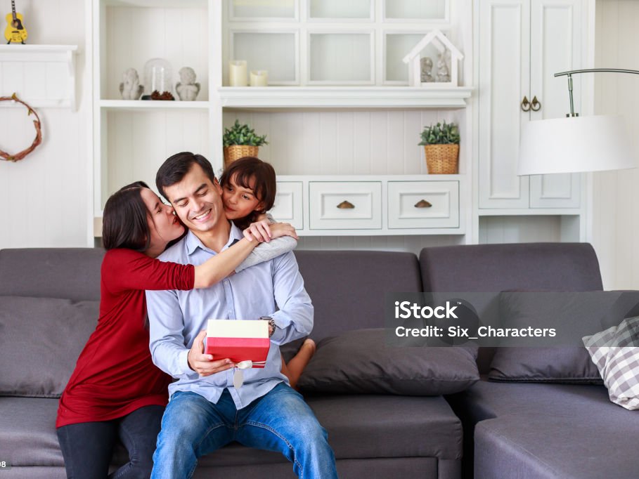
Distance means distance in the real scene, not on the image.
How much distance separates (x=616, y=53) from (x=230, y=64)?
1976 mm

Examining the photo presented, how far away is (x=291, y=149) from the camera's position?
346cm

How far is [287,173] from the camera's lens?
345 centimetres

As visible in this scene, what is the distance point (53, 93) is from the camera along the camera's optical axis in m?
3.31

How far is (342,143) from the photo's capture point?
3.48m

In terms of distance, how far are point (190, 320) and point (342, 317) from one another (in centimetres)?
85

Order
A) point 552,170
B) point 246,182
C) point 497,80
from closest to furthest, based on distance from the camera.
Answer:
point 246,182 → point 552,170 → point 497,80

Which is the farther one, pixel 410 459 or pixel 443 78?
pixel 443 78

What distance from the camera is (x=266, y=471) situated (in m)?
2.00

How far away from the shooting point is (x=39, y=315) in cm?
245

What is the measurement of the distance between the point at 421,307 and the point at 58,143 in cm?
187

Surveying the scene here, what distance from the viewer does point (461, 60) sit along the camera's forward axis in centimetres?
326

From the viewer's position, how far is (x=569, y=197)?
3.29 m

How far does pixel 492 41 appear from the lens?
10.6 feet

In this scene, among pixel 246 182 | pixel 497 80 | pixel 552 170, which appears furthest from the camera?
pixel 497 80

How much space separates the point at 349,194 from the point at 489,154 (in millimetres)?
659

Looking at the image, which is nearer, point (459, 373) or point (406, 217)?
point (459, 373)

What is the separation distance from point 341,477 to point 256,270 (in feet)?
2.13

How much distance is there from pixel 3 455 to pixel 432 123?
7.79 feet

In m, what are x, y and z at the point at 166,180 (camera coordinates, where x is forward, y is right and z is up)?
(1.86, -0.40, 0.15)

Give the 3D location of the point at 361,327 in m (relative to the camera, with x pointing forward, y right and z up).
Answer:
(2.64, 0.16, -0.33)

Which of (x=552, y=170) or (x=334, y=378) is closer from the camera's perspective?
(x=334, y=378)

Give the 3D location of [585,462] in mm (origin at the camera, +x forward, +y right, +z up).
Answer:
(1704, 632, -531)
